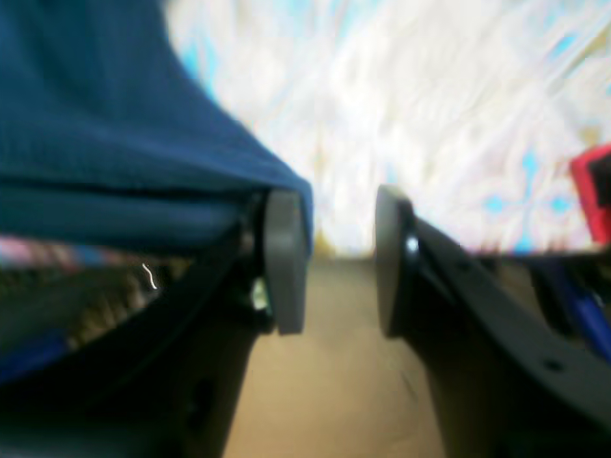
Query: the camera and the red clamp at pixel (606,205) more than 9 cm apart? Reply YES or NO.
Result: YES
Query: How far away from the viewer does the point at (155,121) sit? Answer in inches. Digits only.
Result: 6.8
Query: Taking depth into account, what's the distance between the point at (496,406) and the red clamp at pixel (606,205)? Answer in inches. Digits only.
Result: 8.0
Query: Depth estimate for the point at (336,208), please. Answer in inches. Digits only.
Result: 7.7
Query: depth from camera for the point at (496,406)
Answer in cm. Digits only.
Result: 5.8
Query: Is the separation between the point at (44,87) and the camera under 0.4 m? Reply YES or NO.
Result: YES
